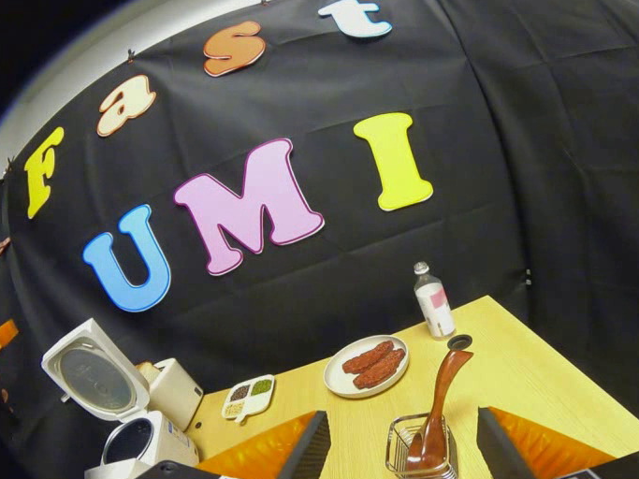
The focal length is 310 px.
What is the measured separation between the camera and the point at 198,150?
75.6 cm

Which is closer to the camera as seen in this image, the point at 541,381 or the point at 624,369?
the point at 541,381

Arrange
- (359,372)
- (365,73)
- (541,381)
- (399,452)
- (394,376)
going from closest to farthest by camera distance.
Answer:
(399,452) → (541,381) → (394,376) → (359,372) → (365,73)

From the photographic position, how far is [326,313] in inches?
31.24

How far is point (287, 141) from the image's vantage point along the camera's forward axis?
75.7 cm

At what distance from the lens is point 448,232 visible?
77.7 centimetres

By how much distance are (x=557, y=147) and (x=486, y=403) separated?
715 millimetres

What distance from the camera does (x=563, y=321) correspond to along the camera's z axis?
0.64 meters

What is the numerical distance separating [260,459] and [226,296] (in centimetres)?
75.0

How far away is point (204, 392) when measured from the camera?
2.705 ft

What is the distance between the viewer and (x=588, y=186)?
1.628ft

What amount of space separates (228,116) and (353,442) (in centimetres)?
89.8

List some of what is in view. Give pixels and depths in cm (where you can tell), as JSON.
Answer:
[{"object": "white box", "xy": [177, 391], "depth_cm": 66.3}, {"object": "table", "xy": [548, 379], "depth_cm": 30.0}, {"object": "wire chopstick holder", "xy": [424, 457]}, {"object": "bottle", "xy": [434, 299], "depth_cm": 53.7}, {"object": "open rice cooker", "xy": [130, 415]}, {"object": "wooden spoon", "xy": [438, 402], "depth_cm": 28.1}]

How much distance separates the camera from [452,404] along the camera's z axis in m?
0.36

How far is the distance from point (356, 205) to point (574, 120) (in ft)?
2.05

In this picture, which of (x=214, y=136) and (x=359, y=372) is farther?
(x=214, y=136)

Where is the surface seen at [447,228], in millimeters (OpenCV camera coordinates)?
(351, -40, 778)

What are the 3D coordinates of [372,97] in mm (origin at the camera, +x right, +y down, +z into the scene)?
(119, -460, 757)
